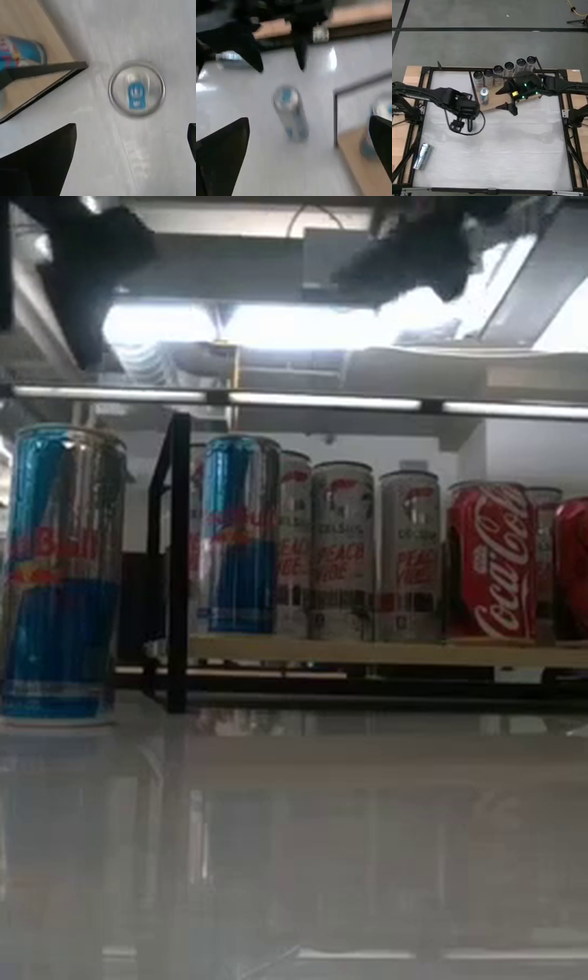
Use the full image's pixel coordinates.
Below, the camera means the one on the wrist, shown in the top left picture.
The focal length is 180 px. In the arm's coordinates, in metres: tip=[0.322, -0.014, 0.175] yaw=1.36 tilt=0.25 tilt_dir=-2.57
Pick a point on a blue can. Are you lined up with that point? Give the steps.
Blue can: pixel (136, 93)
Spot straight below the gripper: (141, 92)
Error right in the picture ≈ -0.007 m
Error up in the picture ≈ -0.001 m
Picture right, in the arm's axes = (cos(yaw), sin(yaw)) = (cos(1.36), sin(1.36)) = (0.209, 0.978)
Picture up, in the arm's axes = (-sin(yaw), cos(yaw)) = (-0.978, 0.209)
Move = error right * picture right + error up * picture up = -0.007 * (0.209, 0.978) + (-0.001) * (-0.978, 0.209) = (0.000, -0.007) m
Target = tip + move = (0.322, -0.014) + (0.000, -0.007) = (0.322, -0.021) m
Distance to move = sqrt(0.000^2 + (-0.007)^2) = 0.007 m
Lined up (within 0.02 m)? 0.007 < 0.02, so yes
